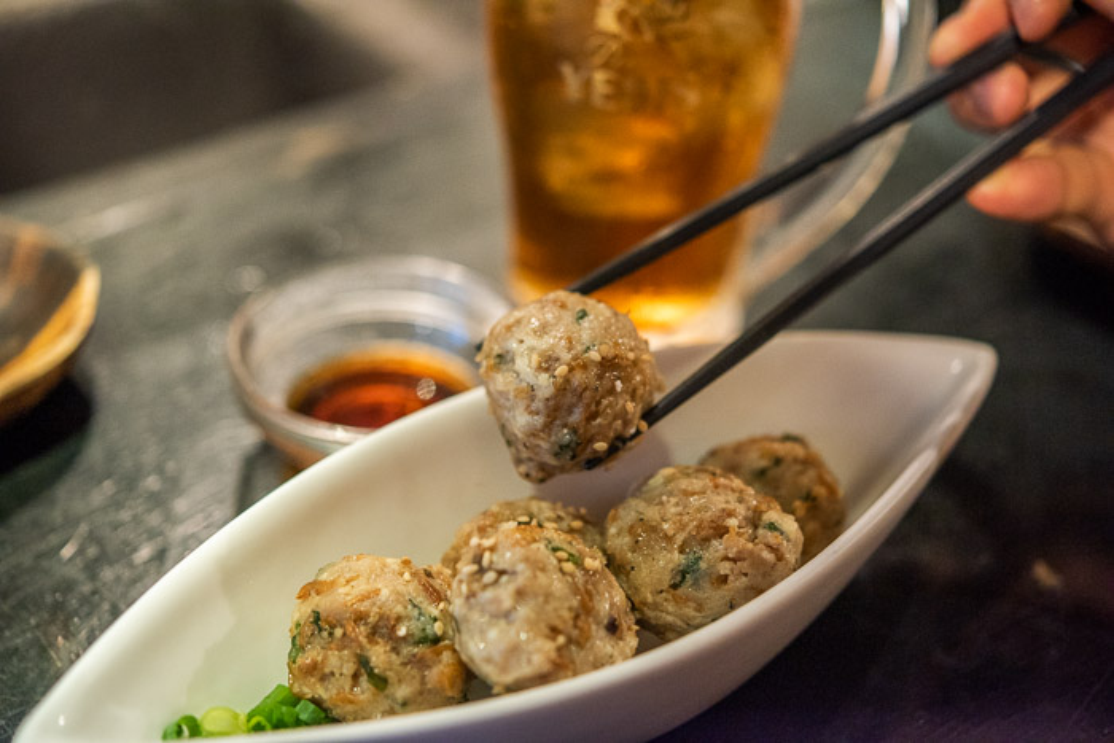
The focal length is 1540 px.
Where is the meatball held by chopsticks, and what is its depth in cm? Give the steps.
Location: (565, 382)
Edges: (529, 479), (595, 301)
Size in pixels = √((595 − 529)² + (479 − 301)²) = 190 px
True size ≈ 3.8 cm
Distance = focal length × true size ÷ size in pixels = 1540 × 3.8 ÷ 190 = 30.8 cm
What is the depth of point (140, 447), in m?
0.392
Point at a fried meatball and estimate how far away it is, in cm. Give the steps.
Location: (697, 548)
Edges: (611, 565), (799, 529)
Size in pixels = √((799 − 611)² + (565 − 529)²) = 191 px
True size ≈ 3.7 cm
Distance = focal length × true size ÷ size in pixels = 1540 × 3.7 ÷ 191 = 29.8 cm
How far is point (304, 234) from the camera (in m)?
0.476
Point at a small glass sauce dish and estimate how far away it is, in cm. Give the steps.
Location: (358, 349)
Edges: (237, 393), (498, 295)
Size in pixels = √((498 − 237)² + (393 − 295)²) = 279 px
True size ≈ 7.4 cm
Distance = focal length × true size ÷ size in pixels = 1540 × 7.4 ÷ 279 = 40.8 cm
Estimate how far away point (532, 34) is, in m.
0.377
